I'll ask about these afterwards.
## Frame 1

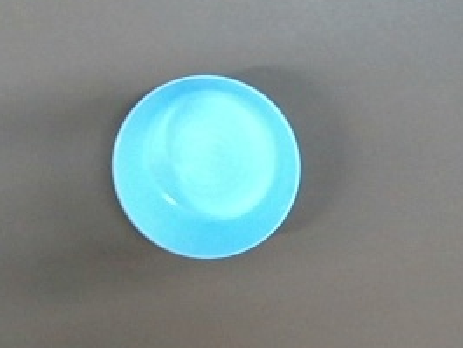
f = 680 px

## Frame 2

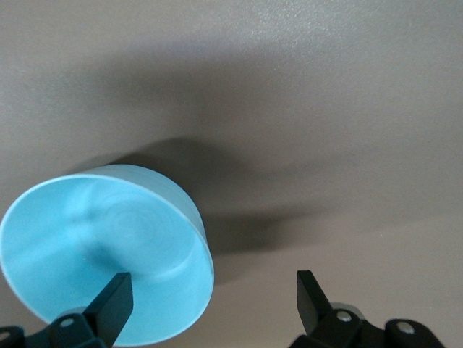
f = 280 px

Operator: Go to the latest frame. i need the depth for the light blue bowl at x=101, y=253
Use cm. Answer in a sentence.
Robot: It's 21 cm away.
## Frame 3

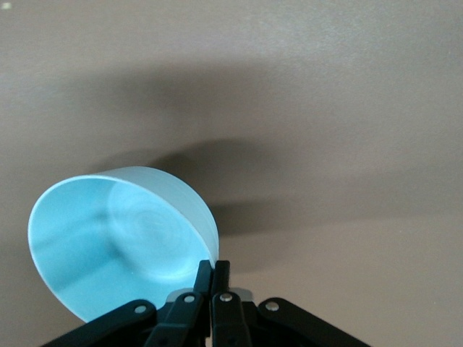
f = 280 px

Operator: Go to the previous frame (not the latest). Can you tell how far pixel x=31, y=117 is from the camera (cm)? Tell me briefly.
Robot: Roughly 17 cm.
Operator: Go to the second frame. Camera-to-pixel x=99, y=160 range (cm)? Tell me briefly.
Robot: 18 cm.
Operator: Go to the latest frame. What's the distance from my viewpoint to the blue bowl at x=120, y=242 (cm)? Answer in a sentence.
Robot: The depth is 21 cm.
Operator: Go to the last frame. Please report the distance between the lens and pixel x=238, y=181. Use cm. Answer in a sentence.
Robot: Its depth is about 21 cm.
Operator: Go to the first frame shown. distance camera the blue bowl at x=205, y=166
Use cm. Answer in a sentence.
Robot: The blue bowl at x=205, y=166 sits about 48 cm away.
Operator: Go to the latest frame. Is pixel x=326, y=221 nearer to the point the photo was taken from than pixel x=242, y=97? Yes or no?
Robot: no
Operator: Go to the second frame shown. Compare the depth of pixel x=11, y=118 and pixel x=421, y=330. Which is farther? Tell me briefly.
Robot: Farther: pixel x=11, y=118
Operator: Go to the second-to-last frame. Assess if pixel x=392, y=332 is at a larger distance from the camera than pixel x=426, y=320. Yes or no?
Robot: no
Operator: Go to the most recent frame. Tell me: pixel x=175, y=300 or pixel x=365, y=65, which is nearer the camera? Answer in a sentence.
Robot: That's pixel x=175, y=300.
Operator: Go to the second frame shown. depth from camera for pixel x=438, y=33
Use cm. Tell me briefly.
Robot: About 15 cm from the camera.
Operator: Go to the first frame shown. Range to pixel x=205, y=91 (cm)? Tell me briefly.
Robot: 45 cm from the camera.
